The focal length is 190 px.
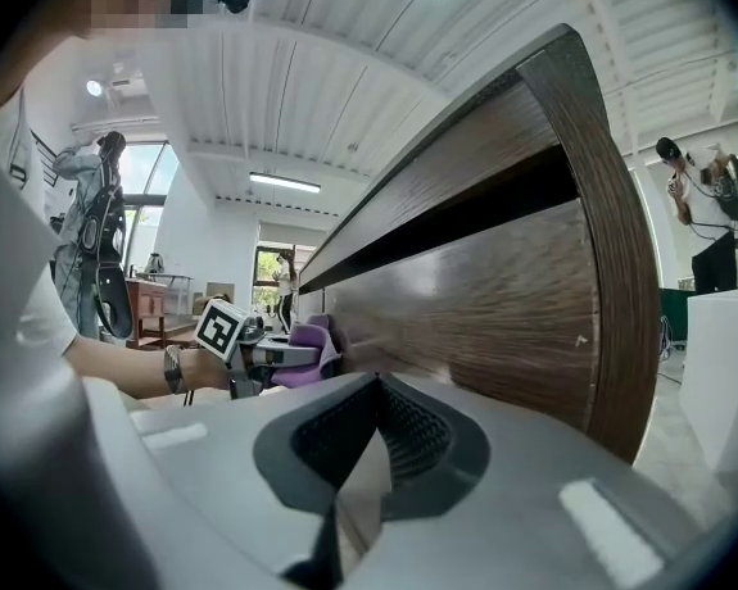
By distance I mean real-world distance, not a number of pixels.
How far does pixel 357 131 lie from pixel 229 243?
359.6 cm

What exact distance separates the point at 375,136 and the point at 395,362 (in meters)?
3.000

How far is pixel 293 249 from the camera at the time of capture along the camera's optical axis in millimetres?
4577

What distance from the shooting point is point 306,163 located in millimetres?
2609

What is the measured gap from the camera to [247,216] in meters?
3.897

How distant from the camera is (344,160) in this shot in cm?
268.0

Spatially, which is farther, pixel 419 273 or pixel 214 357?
pixel 214 357

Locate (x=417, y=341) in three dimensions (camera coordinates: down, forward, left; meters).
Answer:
(0.030, 0.121, -0.031)

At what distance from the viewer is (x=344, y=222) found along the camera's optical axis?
0.244 meters

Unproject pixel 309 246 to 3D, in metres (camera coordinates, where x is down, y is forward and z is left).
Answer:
(-1.208, 4.729, 1.510)

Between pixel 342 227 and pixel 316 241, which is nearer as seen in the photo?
pixel 342 227

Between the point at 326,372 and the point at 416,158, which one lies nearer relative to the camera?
the point at 416,158

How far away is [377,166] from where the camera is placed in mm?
2797

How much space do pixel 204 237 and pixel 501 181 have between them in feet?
17.002

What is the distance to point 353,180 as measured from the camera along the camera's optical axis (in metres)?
2.948

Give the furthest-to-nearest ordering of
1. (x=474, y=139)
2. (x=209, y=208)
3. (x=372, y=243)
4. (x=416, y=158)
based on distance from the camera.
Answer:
(x=209, y=208) → (x=372, y=243) → (x=416, y=158) → (x=474, y=139)

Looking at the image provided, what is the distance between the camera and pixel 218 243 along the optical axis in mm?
3648

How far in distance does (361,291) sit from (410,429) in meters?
0.137

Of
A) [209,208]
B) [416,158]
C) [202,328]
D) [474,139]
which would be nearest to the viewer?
[474,139]

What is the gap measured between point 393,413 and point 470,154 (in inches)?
5.52

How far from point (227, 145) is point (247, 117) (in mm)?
677

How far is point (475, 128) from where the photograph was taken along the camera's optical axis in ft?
0.232

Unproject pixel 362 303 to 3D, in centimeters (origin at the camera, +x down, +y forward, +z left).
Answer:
(0.9, 19.8, 0.7)
